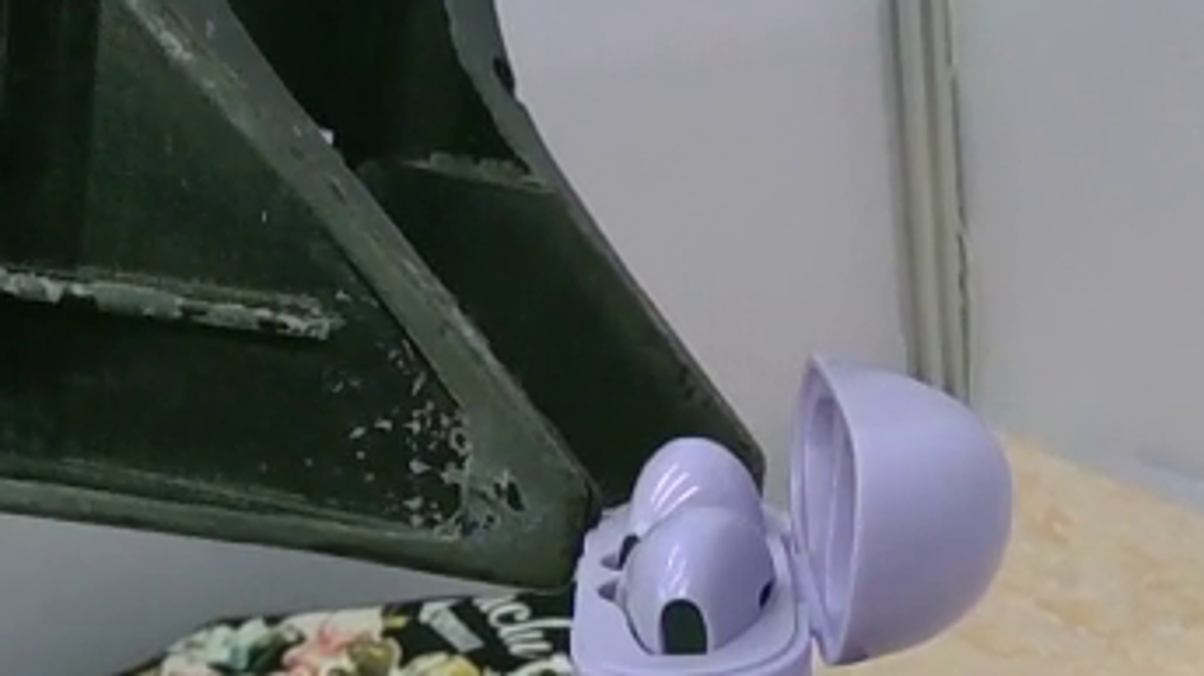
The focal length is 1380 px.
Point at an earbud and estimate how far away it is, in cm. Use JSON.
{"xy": [701, 569], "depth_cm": 11.1}
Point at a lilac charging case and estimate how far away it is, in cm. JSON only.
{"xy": [887, 548], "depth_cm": 11.1}
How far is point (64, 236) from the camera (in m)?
0.149
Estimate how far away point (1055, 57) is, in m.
0.812
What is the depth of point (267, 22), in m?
0.196
